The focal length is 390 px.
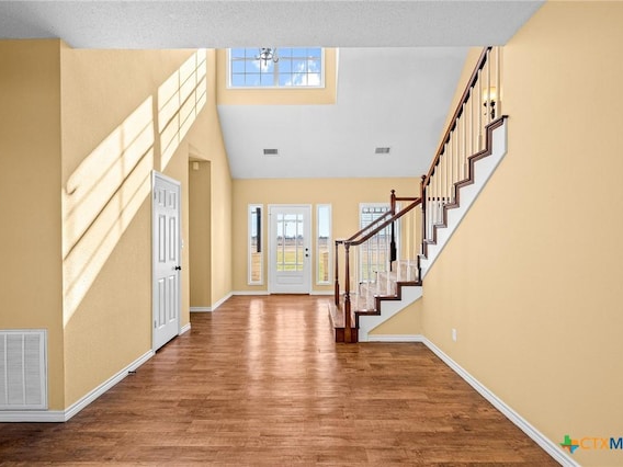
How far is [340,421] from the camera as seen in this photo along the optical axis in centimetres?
279

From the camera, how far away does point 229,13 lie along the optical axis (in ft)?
8.19

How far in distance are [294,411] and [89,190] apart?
93.2 inches

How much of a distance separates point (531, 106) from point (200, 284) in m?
5.71

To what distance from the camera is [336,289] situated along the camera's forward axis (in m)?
6.14

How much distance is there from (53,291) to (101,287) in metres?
0.48

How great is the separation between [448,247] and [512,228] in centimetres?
128

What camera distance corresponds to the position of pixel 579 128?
2150mm

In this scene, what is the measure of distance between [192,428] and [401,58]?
5.90 m

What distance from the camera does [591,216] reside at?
206 cm

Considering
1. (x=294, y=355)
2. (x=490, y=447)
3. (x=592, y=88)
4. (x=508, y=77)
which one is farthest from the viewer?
(x=294, y=355)

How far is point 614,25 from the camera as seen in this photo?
193 centimetres

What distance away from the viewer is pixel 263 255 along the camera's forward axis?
8900 mm

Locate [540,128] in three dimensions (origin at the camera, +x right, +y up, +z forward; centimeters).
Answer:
(144, 66, 252)

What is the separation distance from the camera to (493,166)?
122 inches

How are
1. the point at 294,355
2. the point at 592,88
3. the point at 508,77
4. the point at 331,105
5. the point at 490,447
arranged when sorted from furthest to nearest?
the point at 331,105 > the point at 294,355 > the point at 508,77 > the point at 490,447 > the point at 592,88

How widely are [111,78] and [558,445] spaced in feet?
14.2

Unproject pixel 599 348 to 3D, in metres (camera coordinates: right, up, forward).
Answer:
(1.45, -0.58, 2.02)

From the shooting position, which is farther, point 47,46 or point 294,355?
point 294,355

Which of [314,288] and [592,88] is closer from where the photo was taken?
[592,88]

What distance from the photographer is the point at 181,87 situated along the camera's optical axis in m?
5.38

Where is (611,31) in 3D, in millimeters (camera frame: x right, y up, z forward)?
(1457, 984, 1948)

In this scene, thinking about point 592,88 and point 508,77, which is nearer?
point 592,88
